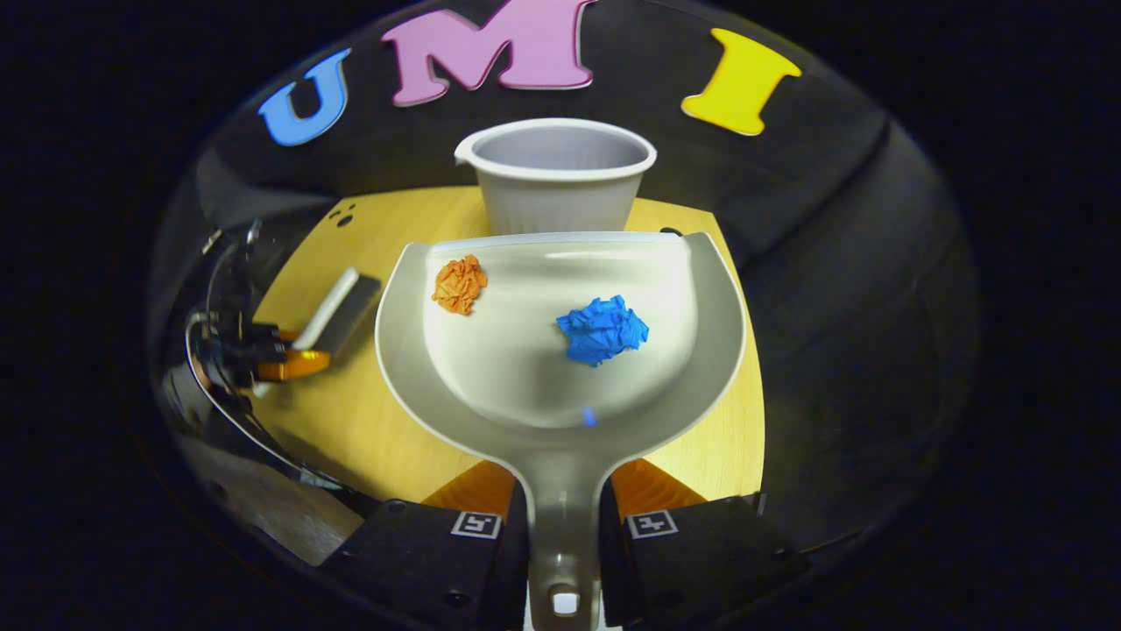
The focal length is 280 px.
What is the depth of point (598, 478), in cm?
9.9
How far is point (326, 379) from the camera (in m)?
0.344
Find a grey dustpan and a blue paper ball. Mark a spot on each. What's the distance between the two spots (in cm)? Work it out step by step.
Grey dustpan: at (525, 377), depth ≈ 17.1 cm
Blue paper ball: at (602, 329), depth ≈ 17.3 cm
Difference across the image ≈ 5.9 cm
Depth difference = 17.3 - 17.1 = 0.2 cm
Distance = sqrt(difference across the image^2 + depth difference^2) = sqrt(5.9^2 + 0.2^2) = 5.9 cm
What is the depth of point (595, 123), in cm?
31.8
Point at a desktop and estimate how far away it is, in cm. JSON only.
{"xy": [350, 421], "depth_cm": 31.6}
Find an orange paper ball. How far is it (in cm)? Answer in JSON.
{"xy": [460, 283], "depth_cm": 18.6}
